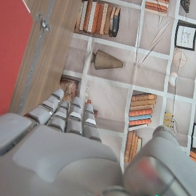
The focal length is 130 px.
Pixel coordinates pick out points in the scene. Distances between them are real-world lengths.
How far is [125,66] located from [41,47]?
0.370 m

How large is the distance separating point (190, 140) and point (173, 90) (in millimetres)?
215

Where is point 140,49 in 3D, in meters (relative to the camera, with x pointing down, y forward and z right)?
(-0.188, 0.561, 0.176)

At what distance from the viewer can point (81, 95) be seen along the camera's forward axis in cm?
51.4

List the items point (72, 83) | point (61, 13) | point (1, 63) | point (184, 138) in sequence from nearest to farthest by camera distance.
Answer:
point (1, 63)
point (61, 13)
point (72, 83)
point (184, 138)

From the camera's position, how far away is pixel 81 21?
1.759 ft

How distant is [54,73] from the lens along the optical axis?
40.2 centimetres

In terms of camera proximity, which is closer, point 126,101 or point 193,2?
point 126,101

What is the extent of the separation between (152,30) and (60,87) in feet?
1.480

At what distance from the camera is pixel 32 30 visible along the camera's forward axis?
0.682 feet

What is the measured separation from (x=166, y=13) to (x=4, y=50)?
0.681 meters

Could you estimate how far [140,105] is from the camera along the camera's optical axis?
55.2 centimetres

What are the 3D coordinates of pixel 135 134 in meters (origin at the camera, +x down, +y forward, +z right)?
(0.142, 0.538, 0.154)

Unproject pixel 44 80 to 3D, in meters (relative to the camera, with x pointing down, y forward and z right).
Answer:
(-0.041, 0.321, -0.137)

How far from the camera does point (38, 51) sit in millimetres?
246

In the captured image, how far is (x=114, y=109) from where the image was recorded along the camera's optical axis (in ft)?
1.754

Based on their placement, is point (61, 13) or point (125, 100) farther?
point (125, 100)

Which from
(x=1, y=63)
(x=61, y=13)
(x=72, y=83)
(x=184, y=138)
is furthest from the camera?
(x=184, y=138)

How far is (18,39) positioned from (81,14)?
0.500m

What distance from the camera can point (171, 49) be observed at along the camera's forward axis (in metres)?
0.581

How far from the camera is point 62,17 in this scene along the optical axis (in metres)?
0.345

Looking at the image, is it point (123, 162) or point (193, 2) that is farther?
point (193, 2)
